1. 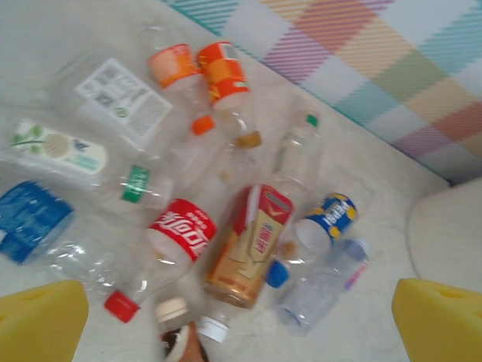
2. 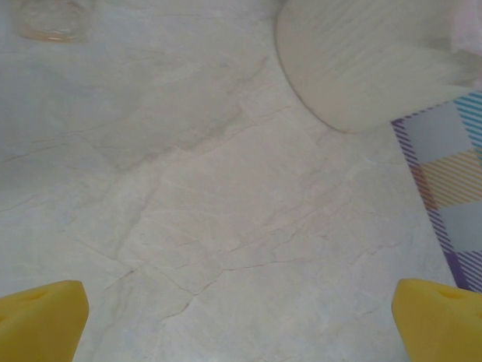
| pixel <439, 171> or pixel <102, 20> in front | Pixel <102, 20>. |
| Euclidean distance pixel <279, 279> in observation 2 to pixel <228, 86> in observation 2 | 212 mm. |
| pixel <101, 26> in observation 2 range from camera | 270 mm. |
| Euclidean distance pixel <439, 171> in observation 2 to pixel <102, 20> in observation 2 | 575 mm. |
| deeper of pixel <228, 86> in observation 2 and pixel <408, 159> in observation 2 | Pixel <408, 159> in observation 2. |
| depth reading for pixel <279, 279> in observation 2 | 308 mm. |
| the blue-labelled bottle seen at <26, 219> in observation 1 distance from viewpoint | 242 mm. |
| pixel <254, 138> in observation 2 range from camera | 338 mm. |
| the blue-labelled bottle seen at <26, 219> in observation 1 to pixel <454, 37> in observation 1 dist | 583 mm. |
